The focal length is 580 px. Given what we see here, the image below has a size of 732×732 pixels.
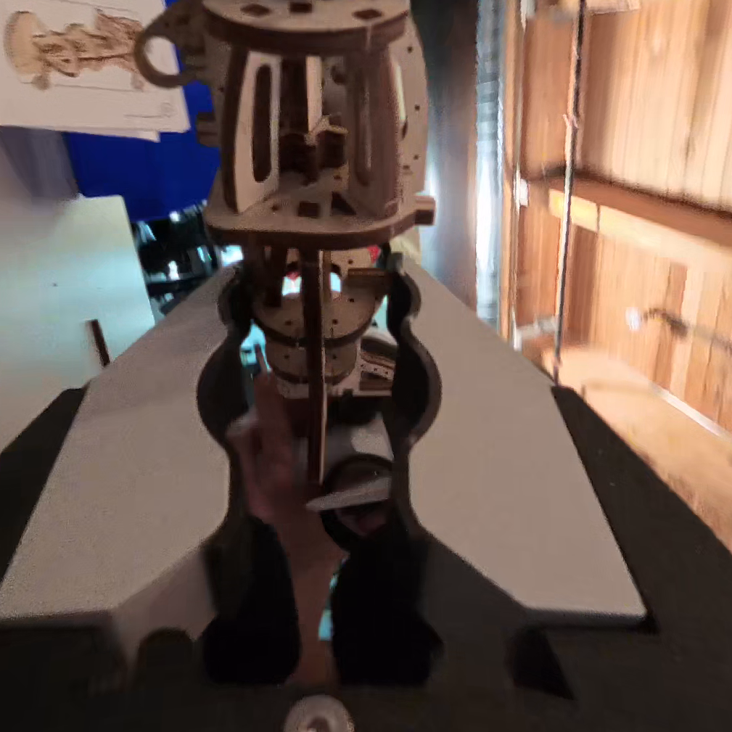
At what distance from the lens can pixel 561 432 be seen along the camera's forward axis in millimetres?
90

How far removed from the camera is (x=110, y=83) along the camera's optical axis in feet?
0.806

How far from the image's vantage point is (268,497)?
0.256m

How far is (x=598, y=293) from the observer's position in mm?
4438

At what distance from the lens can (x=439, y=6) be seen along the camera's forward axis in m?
3.897

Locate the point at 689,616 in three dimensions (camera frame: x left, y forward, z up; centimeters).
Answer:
(-3.4, 6.8, -2.6)

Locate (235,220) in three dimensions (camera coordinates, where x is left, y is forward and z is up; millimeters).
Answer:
(23, 98, 26)

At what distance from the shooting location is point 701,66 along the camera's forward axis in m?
3.170

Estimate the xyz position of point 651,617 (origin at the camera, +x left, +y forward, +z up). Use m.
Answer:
(-0.030, 0.067, -0.027)

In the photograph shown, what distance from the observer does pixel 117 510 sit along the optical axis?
7.3 centimetres

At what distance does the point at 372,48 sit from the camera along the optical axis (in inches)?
3.27

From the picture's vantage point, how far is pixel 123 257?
494 mm

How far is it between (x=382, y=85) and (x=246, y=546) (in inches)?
2.77
